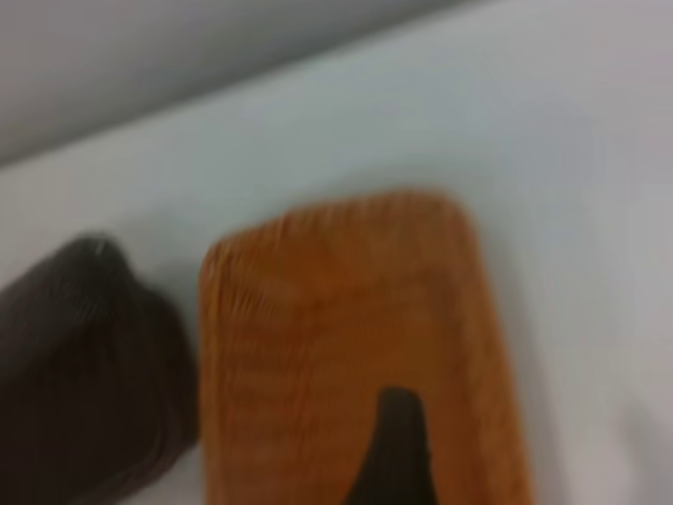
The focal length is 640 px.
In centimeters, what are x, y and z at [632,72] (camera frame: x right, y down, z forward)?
(19.6, -12.1, 42.1)

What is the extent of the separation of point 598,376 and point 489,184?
142mm

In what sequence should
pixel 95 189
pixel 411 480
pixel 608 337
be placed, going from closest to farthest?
pixel 411 480
pixel 608 337
pixel 95 189

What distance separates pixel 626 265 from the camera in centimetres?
38.1

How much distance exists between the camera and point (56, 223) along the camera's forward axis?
620mm

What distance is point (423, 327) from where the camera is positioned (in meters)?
0.434

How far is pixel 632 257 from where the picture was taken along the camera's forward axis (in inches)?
15.01

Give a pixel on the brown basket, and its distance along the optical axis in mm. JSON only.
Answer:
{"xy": [337, 337], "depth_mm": 459}

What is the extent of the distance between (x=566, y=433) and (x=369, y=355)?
0.136 metres

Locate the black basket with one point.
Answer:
(89,368)

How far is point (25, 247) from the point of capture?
629 mm

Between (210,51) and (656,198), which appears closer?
(656,198)

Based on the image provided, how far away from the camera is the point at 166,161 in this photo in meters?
0.583

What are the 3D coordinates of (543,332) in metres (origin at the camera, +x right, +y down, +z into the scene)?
(0.129, 0.045, 0.390)

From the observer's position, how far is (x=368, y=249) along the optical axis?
453mm

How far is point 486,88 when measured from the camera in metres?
0.461

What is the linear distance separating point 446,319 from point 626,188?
0.450 ft

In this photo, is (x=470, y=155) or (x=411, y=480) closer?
(x=411, y=480)
